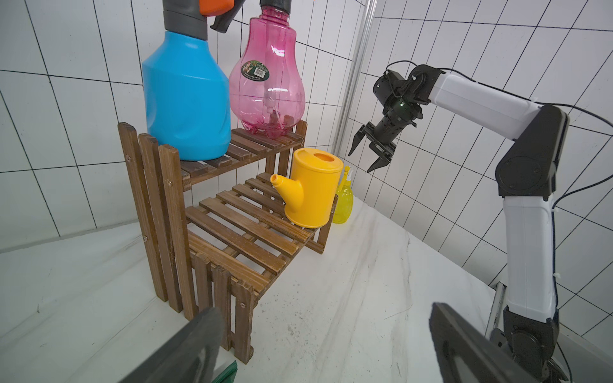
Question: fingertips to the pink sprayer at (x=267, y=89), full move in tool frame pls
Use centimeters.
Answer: left by 8.0 centimetres; up by 6.9 centimetres; forward by 31.6 centimetres

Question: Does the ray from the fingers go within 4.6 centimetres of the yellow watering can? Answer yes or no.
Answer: no

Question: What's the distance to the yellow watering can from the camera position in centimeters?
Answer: 38.1 centimetres

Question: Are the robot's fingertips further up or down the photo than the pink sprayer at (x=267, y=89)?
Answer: down

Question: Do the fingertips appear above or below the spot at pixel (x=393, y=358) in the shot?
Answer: above

